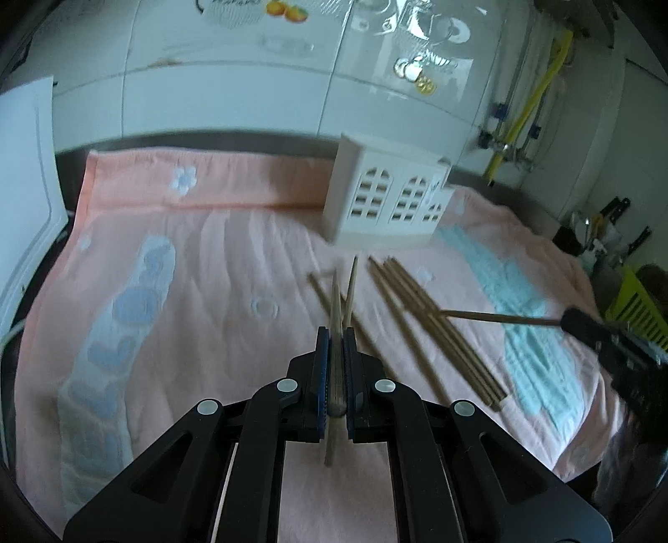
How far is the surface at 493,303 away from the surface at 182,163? 20.0 inches
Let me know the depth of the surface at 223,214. 13.4 inches
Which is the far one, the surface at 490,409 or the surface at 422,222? the surface at 422,222
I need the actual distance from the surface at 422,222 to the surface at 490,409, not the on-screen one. 11.0 inches
